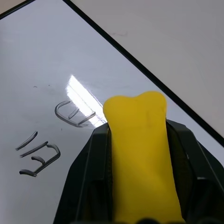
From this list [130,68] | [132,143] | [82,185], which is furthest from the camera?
[130,68]

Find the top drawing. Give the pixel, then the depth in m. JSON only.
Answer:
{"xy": [73, 113], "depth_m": 0.135}

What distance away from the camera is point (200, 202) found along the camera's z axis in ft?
0.204

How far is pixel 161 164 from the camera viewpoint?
3.08 inches

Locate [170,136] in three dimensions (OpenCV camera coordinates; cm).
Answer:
(2.7, 1.1, 8.3)

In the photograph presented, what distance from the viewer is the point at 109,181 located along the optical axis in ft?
0.209

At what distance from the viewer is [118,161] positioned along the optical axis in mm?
79

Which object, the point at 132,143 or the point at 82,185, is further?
the point at 132,143

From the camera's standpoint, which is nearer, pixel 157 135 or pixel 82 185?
pixel 82 185

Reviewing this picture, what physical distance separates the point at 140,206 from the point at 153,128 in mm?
34

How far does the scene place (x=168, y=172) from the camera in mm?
77

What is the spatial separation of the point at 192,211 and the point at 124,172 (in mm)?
29

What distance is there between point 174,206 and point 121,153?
3.0 cm

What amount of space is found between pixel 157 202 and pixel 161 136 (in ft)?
0.093

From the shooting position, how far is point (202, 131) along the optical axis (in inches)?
4.80

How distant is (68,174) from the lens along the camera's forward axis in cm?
6.6

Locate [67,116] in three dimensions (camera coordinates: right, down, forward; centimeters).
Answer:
(-3.2, 0.3, 13.4)

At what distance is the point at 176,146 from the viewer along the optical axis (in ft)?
0.246
